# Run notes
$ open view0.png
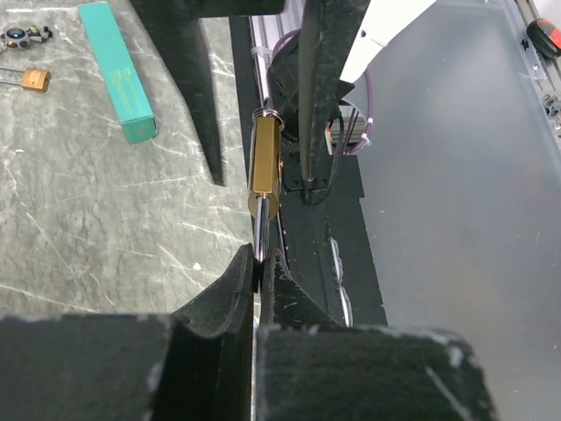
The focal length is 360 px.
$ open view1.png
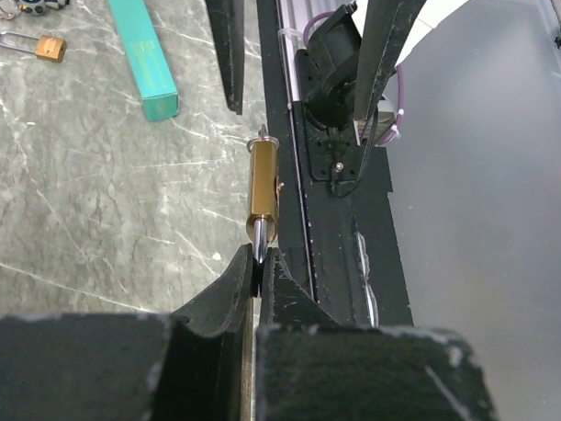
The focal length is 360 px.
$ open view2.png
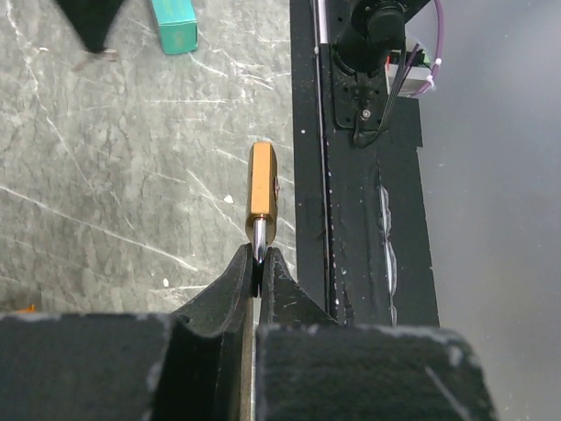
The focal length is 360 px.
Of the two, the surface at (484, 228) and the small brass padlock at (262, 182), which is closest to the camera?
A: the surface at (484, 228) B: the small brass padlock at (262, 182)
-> B: the small brass padlock at (262, 182)
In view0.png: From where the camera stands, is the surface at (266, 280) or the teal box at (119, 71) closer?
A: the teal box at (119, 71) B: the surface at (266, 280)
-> B: the surface at (266, 280)
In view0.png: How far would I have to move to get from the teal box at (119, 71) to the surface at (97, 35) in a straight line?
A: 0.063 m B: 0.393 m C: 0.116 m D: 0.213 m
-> A: 0.063 m
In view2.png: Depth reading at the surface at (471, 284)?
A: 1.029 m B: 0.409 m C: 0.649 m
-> B: 0.409 m
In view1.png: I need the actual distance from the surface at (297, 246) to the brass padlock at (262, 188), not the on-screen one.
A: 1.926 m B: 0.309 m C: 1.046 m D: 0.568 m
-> B: 0.309 m
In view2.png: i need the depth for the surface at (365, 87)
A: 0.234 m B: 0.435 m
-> B: 0.435 m
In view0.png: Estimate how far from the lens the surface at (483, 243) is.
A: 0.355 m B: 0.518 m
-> B: 0.518 m
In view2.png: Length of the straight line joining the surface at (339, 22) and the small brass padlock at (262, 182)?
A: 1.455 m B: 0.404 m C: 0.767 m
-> B: 0.404 m
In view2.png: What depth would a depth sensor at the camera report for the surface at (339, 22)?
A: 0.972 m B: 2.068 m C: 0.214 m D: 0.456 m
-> D: 0.456 m
